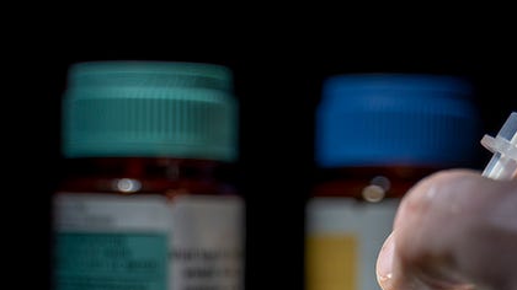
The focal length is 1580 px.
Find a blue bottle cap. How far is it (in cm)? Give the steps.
Position in the image: (396, 121)
Edges: (316, 122), (479, 121)
Size in pixels = sqrt((479 - 316)**2 + (122 - 121)**2) = 163 px
Physical size ~ 4.8 cm
Distance = focal length * physical size / size in pixels = 1580 * 4.8 / 163 = 46.5 cm
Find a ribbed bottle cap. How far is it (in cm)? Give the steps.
Position in the image: (150, 111)
Edges: (63, 108), (238, 113)
Size in pixels = sqrt((238 - 63)**2 + (113 - 108)**2) = 175 px
Physical size ~ 4.9 cm
Distance = focal length * physical size / size in pixels = 1580 * 4.9 / 175 = 44.2 cm
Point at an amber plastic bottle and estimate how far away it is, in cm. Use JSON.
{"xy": [148, 242], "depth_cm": 43.6}
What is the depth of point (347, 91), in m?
0.474
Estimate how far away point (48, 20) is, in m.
0.546
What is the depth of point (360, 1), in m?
0.553
